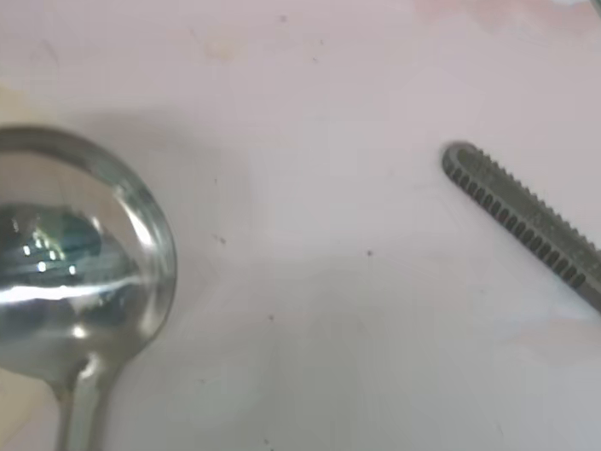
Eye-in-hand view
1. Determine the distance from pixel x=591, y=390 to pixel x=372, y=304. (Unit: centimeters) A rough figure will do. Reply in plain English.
From pixel x=591, y=390 to pixel x=372, y=304 it is 8cm.
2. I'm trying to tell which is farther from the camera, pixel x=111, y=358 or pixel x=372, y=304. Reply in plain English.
Of pixel x=111, y=358 and pixel x=372, y=304, the more remote from the camera is pixel x=372, y=304.
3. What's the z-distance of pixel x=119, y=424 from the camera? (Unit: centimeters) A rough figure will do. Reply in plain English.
The estimated depth of pixel x=119, y=424 from the camera is 18cm.
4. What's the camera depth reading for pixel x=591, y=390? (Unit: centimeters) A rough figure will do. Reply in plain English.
From the viewpoint of this photo, pixel x=591, y=390 is 21cm away.
